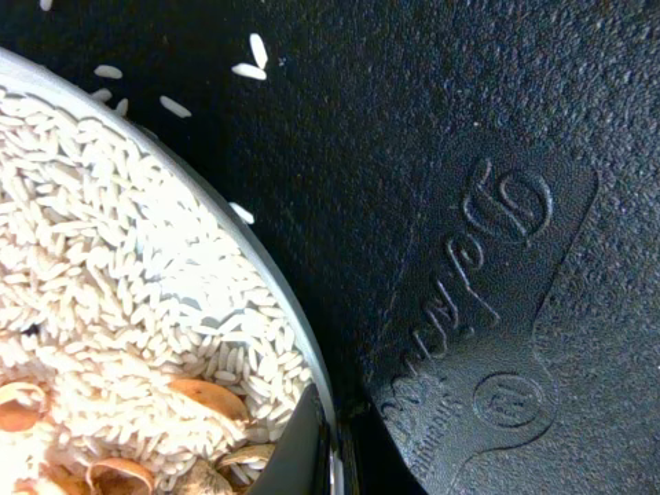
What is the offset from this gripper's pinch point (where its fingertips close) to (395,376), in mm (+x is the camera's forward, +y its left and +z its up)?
(5, -13, 5)

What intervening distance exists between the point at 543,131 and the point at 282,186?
5.0cm

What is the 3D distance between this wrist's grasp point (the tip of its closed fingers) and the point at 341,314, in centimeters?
2.0

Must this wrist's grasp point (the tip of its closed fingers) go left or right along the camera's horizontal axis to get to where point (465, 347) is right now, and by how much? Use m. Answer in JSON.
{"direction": "right", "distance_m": 0.027}

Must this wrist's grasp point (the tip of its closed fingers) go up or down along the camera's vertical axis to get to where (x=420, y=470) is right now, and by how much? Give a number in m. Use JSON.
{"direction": "down", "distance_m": 0.020}

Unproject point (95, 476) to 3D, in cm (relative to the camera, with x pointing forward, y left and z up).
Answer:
(11.3, 5.9, -5.8)

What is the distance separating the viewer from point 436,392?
0.10 m

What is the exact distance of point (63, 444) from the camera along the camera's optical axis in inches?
4.48

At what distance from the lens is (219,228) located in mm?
91

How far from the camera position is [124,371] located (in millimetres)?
105

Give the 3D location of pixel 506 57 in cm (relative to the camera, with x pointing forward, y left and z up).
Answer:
(7.4, -3.0, 3.2)

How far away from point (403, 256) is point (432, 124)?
0.03m

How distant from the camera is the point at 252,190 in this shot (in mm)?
94

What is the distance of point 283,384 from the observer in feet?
0.32

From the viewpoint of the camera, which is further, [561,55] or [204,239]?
[204,239]

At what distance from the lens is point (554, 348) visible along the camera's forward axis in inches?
3.52

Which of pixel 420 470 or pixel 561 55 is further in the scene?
pixel 420 470

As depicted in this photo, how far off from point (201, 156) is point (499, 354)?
0.247 ft

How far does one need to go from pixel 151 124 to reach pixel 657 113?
95 mm

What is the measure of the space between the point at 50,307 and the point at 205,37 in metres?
0.07

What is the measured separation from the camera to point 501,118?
0.08 metres

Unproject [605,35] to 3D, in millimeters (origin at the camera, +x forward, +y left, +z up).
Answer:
(70, -44, 34)

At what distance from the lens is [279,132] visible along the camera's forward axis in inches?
3.50

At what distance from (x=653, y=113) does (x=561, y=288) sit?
0.112 ft

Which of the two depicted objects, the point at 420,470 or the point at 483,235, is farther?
the point at 420,470
